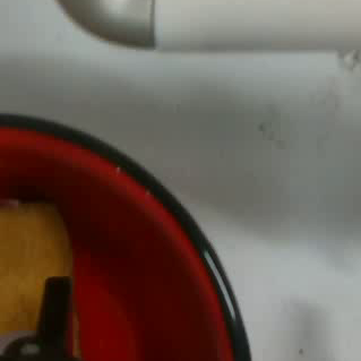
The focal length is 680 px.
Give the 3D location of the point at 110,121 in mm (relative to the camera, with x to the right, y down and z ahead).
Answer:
(-25, -21, 245)

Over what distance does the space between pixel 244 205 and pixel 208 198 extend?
0.039 feet

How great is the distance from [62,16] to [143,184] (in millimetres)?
95

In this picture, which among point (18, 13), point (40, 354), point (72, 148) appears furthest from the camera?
point (18, 13)

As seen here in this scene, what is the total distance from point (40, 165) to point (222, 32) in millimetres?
92

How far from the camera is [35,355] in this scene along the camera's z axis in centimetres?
12.6

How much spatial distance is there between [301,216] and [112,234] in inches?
2.51

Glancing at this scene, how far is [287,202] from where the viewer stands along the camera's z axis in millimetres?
235

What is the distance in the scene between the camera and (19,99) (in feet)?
0.82

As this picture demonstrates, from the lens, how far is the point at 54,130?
190 mm

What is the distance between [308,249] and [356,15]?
12.1cm

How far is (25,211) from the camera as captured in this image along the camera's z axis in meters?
0.22

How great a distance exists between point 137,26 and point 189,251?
0.247ft

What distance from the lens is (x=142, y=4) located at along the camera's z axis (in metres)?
0.12

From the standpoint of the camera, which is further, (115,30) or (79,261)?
(79,261)

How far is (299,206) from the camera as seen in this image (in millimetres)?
234

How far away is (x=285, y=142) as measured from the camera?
0.24 m

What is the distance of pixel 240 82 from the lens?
0.24 m

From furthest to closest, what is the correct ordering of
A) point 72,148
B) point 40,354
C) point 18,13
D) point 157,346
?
point 18,13 > point 157,346 > point 72,148 > point 40,354

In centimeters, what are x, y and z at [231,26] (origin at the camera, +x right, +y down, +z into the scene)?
(0.9, -2.8, 12.7)

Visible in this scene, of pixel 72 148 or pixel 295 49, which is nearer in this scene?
pixel 295 49

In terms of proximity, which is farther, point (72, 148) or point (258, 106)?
point (258, 106)

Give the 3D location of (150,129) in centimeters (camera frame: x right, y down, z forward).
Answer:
(-1.0, -1.8, 24.3)
